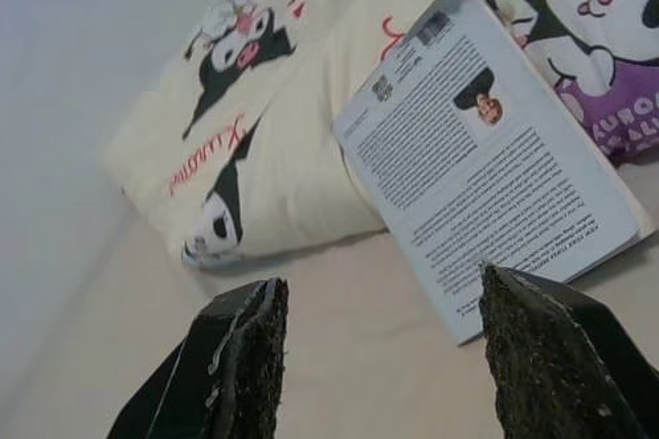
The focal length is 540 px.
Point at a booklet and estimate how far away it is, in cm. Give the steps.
Pixel: (481, 172)
Edges: (386, 221), (562, 103)
Size in the image = √((562 − 386)² + (221 − 103)²) = 212 px
True size ≈ 13.9 cm
Depth = focal length × true size / size in the image = 540 × 13.9 / 212 = 35.4 cm
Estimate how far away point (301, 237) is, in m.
0.47
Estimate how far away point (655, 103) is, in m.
0.29
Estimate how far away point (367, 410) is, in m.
0.39
